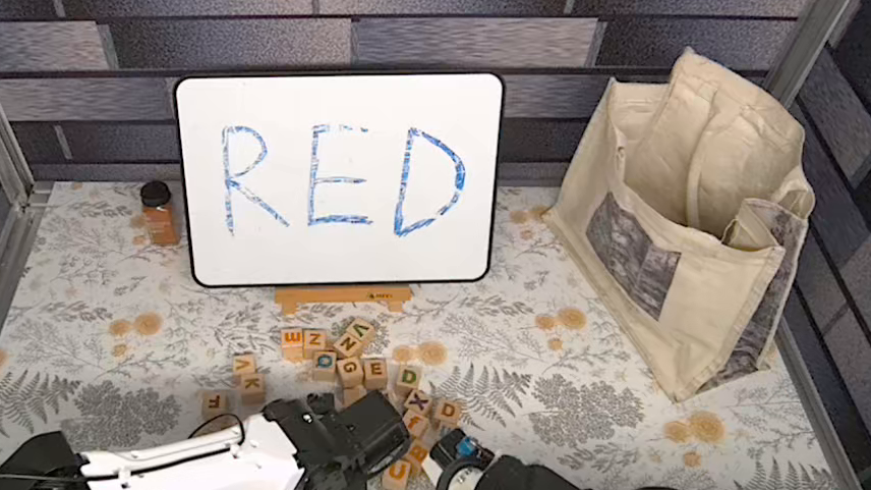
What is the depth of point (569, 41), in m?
1.07
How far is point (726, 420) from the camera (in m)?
0.96
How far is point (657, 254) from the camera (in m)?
0.88
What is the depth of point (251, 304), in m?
1.09
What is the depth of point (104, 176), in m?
1.27
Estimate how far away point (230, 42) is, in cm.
107.5
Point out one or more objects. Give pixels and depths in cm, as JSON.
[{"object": "small brown spice jar", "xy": [160, 215], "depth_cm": 110.1}, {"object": "beige canvas tote bag", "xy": [680, 203], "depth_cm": 105.4}, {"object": "wooden whiteboard stand", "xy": [289, 296], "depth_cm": 105.8}, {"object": "whiteboard with RED writing", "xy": [289, 179], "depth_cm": 97.9}]
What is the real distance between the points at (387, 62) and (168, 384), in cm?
56.0
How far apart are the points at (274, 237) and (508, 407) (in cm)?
38.8
